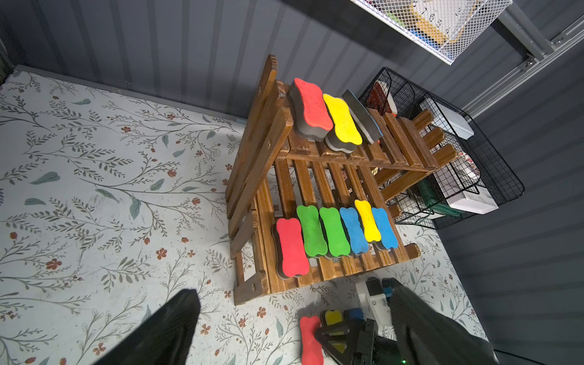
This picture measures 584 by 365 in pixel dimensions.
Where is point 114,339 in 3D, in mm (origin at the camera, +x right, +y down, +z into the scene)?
(-239, 198, 276)

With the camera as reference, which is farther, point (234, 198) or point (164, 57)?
point (164, 57)

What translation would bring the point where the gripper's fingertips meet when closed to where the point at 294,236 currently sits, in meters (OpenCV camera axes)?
(0.004, 0.014, 0.170)

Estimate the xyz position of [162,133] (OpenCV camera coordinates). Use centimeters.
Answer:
(-28.3, -10.3, 44.8)

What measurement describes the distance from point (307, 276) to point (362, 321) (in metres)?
0.13

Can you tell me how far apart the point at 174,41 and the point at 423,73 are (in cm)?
62.8

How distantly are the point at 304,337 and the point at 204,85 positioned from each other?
1.831 ft

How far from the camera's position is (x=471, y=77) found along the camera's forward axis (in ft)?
1.99

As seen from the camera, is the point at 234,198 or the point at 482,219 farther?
the point at 482,219

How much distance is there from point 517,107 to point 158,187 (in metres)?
0.98

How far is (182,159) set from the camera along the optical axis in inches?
17.25

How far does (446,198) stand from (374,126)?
43.3 cm

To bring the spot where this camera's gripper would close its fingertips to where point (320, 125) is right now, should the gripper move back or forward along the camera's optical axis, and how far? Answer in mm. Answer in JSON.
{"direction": "forward", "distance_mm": 112}

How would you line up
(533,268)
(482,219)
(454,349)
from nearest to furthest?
(454,349) < (533,268) < (482,219)

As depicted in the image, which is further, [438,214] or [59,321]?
[438,214]

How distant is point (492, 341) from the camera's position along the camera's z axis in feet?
1.98

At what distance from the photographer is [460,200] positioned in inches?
20.42

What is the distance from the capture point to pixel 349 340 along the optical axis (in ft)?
1.00

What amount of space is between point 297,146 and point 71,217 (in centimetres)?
37.3

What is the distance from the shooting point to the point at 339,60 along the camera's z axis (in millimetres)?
503

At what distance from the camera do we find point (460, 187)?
513 millimetres

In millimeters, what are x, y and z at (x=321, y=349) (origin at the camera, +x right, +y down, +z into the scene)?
(53, 272, 356)

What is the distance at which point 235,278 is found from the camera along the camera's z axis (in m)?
0.37

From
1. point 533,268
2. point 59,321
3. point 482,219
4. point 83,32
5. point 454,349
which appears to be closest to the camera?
point 454,349

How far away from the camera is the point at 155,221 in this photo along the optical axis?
36.2 cm

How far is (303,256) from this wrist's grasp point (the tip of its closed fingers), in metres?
0.17

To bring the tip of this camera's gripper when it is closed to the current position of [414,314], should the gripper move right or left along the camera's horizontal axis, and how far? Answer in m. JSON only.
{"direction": "right", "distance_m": 0.047}
